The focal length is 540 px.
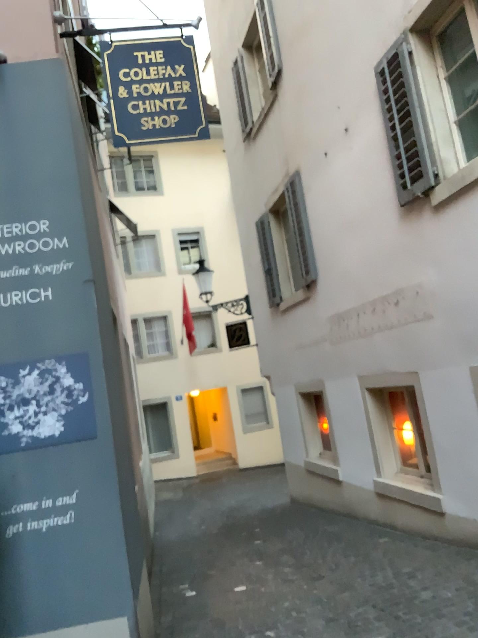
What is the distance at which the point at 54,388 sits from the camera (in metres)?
3.12

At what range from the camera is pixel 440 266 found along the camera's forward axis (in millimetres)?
4547

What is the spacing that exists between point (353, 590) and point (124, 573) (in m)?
2.03

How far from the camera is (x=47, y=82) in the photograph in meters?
3.45

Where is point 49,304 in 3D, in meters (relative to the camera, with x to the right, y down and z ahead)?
(-1.13, -0.05, 3.22)

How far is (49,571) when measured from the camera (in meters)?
2.95

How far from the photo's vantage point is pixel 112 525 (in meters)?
3.03

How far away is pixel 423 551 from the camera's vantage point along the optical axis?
4887 mm

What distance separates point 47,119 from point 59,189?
48 centimetres

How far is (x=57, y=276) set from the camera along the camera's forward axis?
10.7 ft

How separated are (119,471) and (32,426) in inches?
23.9

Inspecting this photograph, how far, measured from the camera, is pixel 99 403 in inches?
124

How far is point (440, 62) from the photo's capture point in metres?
4.47

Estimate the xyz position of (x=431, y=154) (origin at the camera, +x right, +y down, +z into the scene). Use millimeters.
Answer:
(1631, -1331, 4523)

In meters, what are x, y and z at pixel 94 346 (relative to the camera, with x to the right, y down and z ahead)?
(-0.85, 0.20, 3.19)

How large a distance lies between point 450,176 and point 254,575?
388 centimetres

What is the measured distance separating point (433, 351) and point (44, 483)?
11.2 ft
